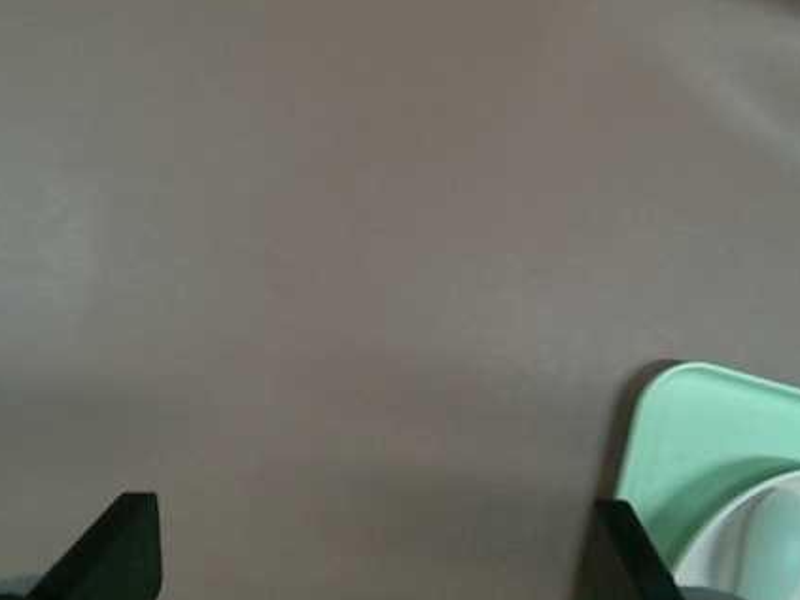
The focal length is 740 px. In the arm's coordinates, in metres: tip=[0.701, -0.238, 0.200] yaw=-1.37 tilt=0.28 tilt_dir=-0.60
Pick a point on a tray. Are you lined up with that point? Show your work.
Tray: pixel (757, 445)
Spot straight below the gripper: (319, 434)
Gap right in the picture: about 0.238 m
Gap up in the picture: about -0.017 m
Picture right, in the arm's axes = (cos(yaw), sin(yaw)) = (cos(-1.37), sin(-1.37)) = (0.199, -0.980)
Picture up, in the arm's axes = (-sin(yaw), cos(yaw)) = (0.980, 0.199)
Move = gap right * picture right + gap up * picture up = 0.238 * (0.199, -0.980) + (-0.017) * (0.980, 0.199) = (0.031, -0.237) m
New position = tip + move = (0.701, -0.238) + (0.031, -0.237) = (0.732, -0.475) m
Distance to move = sqrt(0.031^2 + (-0.237)^2) = 0.239 m
Lined up (within 0.02 m)? 0.239 >= 0.02, so no
